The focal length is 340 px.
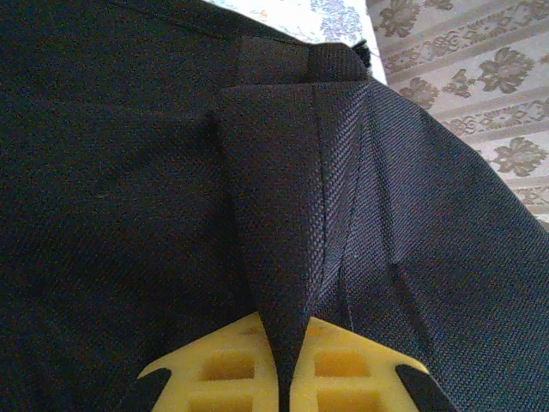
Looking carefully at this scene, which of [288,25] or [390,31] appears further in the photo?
[390,31]

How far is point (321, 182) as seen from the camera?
0.089 meters

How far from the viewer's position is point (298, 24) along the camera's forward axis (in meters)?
0.422

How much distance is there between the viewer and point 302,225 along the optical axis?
0.273 feet

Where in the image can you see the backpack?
[111, 215]

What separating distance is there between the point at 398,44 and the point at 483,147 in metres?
0.236

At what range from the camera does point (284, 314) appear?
7.2 cm

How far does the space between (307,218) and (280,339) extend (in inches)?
1.15

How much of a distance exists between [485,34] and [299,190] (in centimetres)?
58.8

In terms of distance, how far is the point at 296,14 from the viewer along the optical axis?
422 mm

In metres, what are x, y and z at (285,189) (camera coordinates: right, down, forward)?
(0.002, -0.005, 0.088)

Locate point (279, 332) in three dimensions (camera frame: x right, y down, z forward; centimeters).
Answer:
(0.0, 2.7, 7.1)

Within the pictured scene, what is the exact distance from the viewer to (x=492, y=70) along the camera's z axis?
20.53 inches

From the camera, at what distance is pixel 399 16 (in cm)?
57.8

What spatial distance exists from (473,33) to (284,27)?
325 millimetres

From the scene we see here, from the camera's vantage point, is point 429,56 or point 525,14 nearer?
point 525,14

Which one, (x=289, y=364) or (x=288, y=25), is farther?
(x=288, y=25)

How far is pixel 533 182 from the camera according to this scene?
545 mm
